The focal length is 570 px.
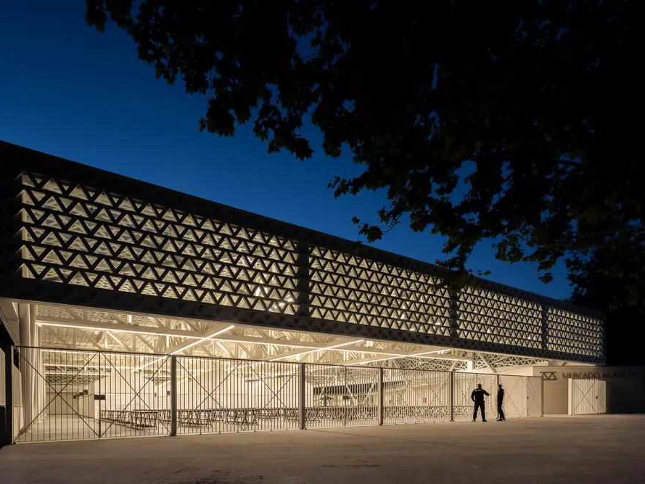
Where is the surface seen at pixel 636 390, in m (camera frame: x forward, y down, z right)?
(39.15, 10.24, 21.63)

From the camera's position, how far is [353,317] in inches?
1312

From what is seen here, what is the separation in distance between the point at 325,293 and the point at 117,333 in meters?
12.4

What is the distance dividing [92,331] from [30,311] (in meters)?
9.93

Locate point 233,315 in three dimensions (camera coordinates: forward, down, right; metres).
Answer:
(27.33, 3.49, -4.20)

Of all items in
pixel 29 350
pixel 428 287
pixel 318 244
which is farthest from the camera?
pixel 428 287

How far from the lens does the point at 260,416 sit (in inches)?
698

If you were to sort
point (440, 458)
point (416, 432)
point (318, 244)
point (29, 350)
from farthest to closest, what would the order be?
point (318, 244) → point (29, 350) → point (416, 432) → point (440, 458)

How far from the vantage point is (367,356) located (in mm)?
44858

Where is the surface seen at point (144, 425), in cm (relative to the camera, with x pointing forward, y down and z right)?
(1833, 584, -565)

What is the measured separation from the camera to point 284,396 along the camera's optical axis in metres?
18.8

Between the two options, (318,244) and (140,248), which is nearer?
(140,248)

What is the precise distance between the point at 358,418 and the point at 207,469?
1226 cm

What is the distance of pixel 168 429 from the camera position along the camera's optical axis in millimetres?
16041

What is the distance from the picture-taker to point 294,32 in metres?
7.24

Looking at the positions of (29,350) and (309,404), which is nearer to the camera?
(309,404)

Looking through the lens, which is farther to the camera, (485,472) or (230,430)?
(230,430)

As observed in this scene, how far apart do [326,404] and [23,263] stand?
11.8m

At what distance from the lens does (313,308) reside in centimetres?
3114

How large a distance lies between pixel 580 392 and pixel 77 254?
31179 mm

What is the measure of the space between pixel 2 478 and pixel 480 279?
40.0 metres

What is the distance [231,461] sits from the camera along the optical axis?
9703 mm

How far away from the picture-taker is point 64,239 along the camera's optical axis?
72.7ft
